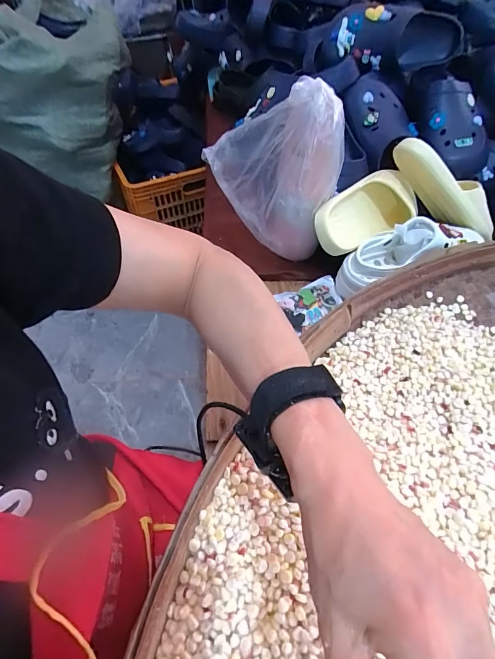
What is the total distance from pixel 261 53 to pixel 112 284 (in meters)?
0.98

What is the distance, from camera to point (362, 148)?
2.031ft

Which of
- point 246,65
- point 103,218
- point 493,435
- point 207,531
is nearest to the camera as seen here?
point 103,218

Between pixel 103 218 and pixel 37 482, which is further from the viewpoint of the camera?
pixel 103 218

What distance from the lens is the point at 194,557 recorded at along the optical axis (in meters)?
0.33

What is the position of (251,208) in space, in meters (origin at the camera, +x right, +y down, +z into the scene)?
(0.007, -0.193, 0.568)

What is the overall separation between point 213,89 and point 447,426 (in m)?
0.93

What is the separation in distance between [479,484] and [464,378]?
0.12 m

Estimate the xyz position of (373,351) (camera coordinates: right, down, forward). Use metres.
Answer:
(0.164, 0.028, 0.460)

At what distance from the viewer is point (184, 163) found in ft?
4.12

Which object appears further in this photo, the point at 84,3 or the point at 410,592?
the point at 84,3

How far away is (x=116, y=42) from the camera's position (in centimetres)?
97.0

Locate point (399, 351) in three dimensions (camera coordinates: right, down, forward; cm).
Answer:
(19.6, 2.8, 45.6)

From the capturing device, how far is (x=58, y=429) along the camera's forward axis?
20.6 centimetres

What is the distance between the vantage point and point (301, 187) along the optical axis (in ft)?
1.64

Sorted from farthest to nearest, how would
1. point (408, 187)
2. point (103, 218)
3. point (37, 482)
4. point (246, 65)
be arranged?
point (246, 65), point (408, 187), point (103, 218), point (37, 482)

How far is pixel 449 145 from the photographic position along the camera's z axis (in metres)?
0.60

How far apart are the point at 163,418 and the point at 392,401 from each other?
0.81 meters

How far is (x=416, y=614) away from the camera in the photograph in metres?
0.13

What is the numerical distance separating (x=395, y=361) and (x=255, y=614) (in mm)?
309

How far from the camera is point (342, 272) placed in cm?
56.1

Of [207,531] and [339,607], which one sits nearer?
[339,607]

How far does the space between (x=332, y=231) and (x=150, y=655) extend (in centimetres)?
51.3
